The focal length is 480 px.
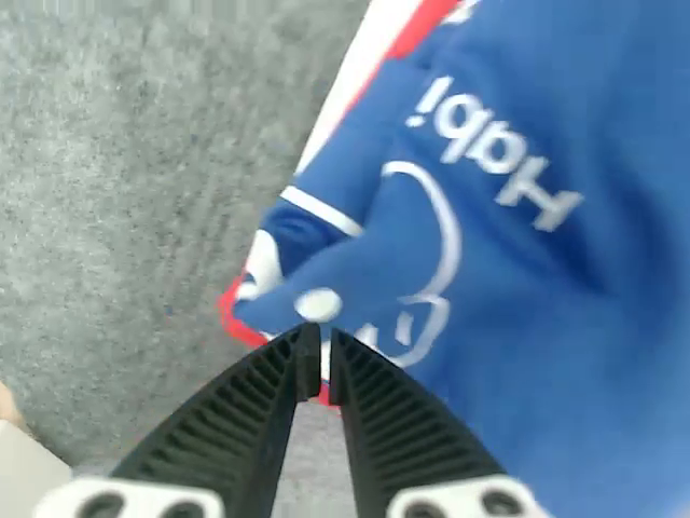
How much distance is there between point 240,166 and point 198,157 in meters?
0.018

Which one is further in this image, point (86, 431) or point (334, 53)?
point (86, 431)

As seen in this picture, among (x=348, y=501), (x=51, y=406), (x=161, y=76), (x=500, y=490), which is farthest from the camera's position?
(x=348, y=501)

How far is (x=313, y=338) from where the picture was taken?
0.421ft

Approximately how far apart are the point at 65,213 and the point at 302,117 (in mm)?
110

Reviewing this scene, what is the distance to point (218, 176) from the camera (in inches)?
8.44

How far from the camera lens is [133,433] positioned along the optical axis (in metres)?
0.242

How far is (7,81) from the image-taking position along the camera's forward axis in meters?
0.192

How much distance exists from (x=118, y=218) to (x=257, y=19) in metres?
0.103

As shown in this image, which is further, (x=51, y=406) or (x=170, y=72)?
(x=51, y=406)

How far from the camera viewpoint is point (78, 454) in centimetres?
24.4

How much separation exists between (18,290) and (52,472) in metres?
0.087

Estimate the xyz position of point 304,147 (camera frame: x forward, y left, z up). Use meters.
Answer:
(0.216, 0.022, 0.050)

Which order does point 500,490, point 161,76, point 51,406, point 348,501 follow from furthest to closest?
point 348,501 > point 51,406 > point 161,76 > point 500,490

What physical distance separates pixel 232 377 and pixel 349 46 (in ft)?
0.505

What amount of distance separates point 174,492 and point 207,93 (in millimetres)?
171

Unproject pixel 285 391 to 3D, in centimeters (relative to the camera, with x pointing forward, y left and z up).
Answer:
(10.7, 1.5, -2.9)

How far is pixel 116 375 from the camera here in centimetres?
23.3

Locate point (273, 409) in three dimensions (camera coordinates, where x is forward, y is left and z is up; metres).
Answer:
(0.098, 0.016, -0.030)

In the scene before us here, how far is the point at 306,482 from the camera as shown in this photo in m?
0.269

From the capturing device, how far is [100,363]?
0.231 m

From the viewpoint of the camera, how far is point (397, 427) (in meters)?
0.094

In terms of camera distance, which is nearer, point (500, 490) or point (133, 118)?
point (500, 490)
